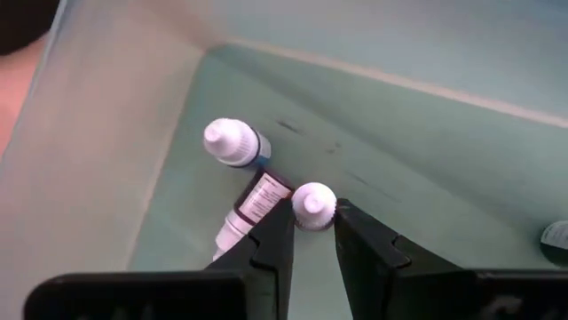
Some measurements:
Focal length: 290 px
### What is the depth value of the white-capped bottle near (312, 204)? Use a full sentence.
The estimated depth of the white-capped bottle near (312, 204) from the camera is 9.5 centimetres.

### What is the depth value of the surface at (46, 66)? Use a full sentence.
The estimated depth of the surface at (46, 66) from the camera is 16.7 centimetres.

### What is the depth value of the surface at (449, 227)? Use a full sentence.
The estimated depth of the surface at (449, 227) from the camera is 12.6 centimetres.

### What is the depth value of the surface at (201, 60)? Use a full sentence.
The estimated depth of the surface at (201, 60) from the camera is 15.2 centimetres.

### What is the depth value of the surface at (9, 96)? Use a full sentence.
The estimated depth of the surface at (9, 96) from the camera is 16.8 centimetres.

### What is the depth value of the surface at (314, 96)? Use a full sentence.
The estimated depth of the surface at (314, 96) from the camera is 14.1 centimetres.

